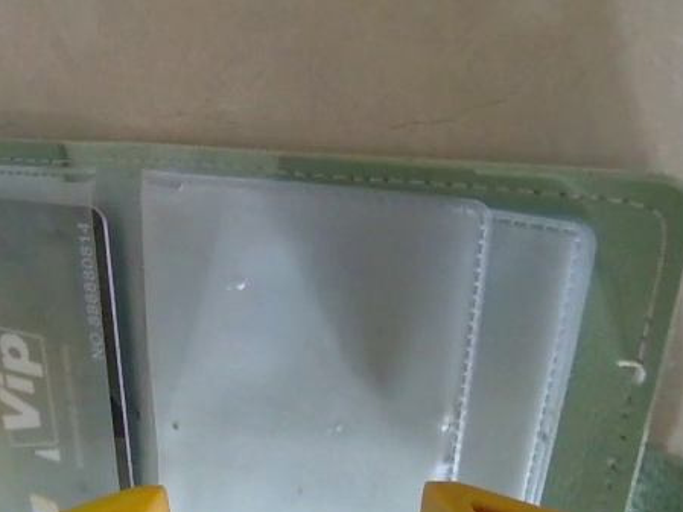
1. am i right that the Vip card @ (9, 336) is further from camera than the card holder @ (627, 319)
yep
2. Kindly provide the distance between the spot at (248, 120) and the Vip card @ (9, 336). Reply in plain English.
Taking depth into account, the spot at (248, 120) and the Vip card @ (9, 336) are 68 millimeters apart.
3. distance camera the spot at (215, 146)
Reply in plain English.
Measured from the camera, the spot at (215, 146) is 103 millimeters away.
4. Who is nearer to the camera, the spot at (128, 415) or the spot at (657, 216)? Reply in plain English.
In the depth comparison of the spot at (128, 415) and the spot at (657, 216), the closer one is the spot at (657, 216).
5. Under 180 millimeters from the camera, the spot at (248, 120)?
yep
